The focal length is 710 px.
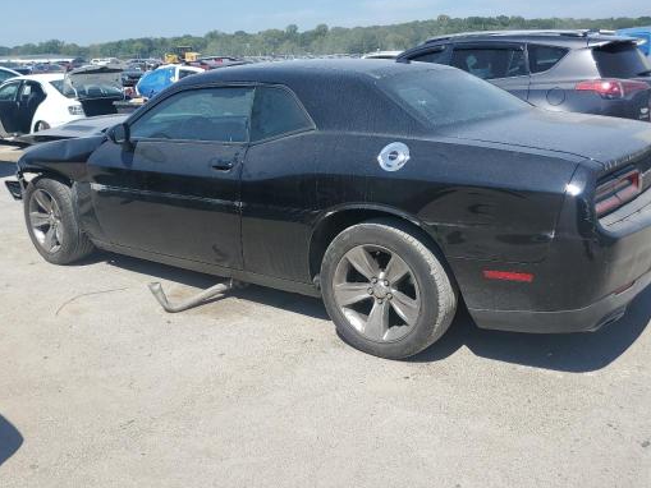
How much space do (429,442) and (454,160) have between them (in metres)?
1.34

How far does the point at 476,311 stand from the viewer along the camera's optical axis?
3.55 metres

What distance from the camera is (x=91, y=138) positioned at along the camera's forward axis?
540cm

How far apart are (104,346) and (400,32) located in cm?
3309

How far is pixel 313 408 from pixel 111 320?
1861 millimetres

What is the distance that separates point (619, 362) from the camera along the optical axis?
12.3ft

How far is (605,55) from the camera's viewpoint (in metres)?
6.92

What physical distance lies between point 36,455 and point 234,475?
0.94m

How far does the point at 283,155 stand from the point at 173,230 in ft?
3.58

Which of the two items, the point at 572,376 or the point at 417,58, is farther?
the point at 417,58

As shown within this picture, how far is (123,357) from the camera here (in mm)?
4155

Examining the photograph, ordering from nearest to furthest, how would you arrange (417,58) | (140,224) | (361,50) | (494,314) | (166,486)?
(166,486)
(494,314)
(140,224)
(417,58)
(361,50)

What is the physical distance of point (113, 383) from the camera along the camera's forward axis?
384 cm

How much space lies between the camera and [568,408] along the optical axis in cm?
334

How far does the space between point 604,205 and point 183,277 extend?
3.23m

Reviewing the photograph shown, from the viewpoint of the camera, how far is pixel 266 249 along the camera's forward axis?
4.27 metres

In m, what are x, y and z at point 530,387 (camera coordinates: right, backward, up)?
(1.02, -3.56, -0.72)

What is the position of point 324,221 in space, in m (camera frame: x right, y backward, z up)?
(-0.01, -3.96, 0.13)

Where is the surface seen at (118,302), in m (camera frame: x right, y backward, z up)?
(-1.46, -5.01, -0.41)

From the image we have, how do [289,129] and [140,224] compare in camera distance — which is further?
[140,224]

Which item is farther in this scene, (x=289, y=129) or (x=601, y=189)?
(x=289, y=129)

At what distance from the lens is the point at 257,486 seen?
2895mm

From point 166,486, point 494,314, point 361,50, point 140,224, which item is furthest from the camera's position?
point 361,50
